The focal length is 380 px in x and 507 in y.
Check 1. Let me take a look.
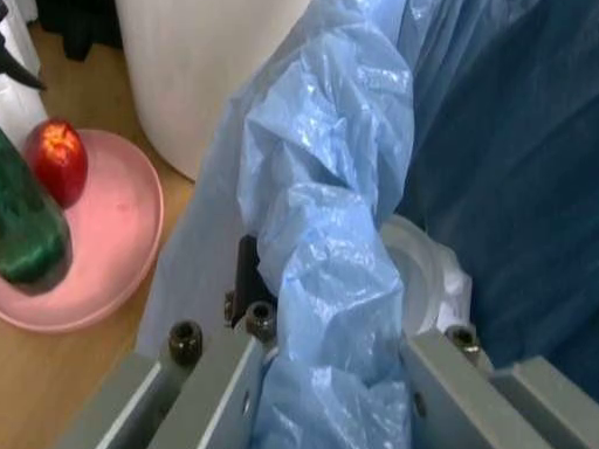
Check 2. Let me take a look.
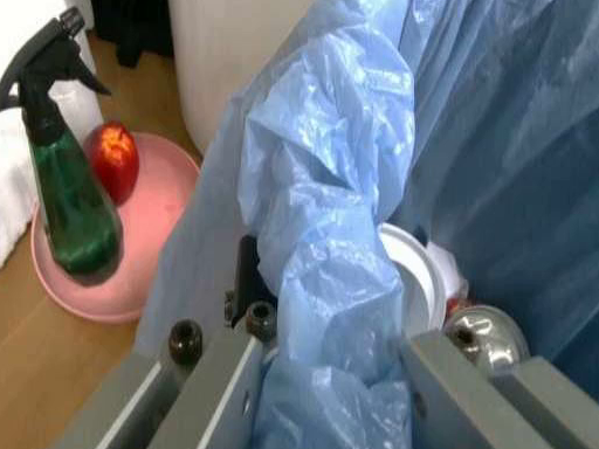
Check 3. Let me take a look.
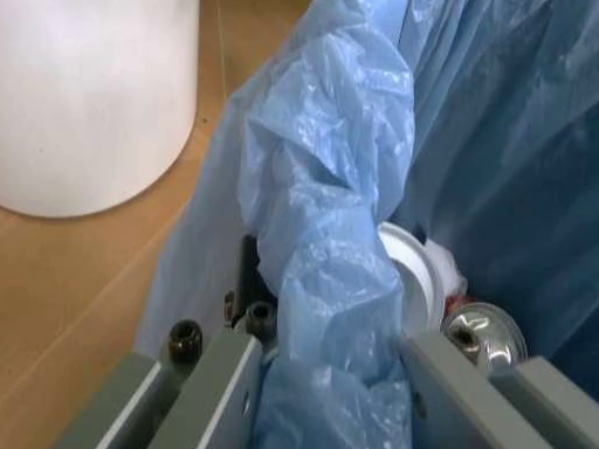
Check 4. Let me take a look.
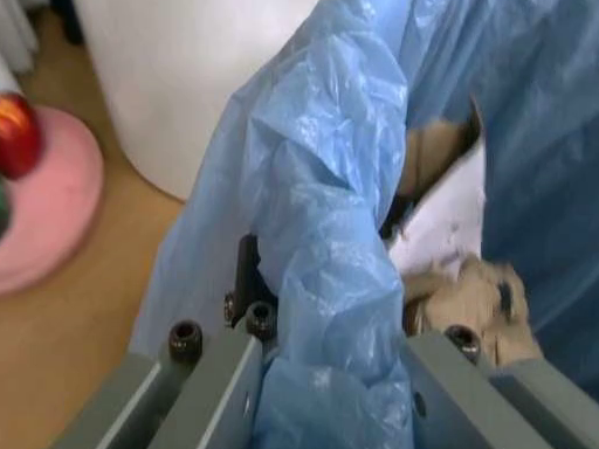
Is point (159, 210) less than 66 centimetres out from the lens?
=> Yes
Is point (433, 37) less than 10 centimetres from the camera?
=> No
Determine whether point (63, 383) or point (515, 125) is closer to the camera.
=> Point (515, 125)
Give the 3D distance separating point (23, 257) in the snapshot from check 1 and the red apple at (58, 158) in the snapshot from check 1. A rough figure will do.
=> About 9 centimetres
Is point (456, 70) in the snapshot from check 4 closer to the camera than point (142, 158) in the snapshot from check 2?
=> Yes
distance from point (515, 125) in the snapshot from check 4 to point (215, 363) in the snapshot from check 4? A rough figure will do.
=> About 20 centimetres
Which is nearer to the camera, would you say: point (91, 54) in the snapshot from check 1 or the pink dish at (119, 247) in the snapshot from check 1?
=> The pink dish at (119, 247) in the snapshot from check 1
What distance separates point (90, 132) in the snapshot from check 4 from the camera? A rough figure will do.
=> About 48 centimetres
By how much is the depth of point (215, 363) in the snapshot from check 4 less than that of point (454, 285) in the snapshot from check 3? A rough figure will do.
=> 18 centimetres
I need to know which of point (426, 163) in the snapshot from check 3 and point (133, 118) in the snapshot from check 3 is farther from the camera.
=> Point (133, 118) in the snapshot from check 3
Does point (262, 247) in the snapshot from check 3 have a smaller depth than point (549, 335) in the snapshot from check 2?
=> Yes
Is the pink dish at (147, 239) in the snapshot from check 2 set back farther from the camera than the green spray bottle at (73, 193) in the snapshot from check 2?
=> Yes
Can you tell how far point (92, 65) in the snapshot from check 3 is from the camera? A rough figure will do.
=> About 35 centimetres
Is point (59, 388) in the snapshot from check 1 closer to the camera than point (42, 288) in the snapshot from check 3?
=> Yes
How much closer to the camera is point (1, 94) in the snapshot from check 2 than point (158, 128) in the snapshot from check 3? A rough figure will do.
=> 19 centimetres
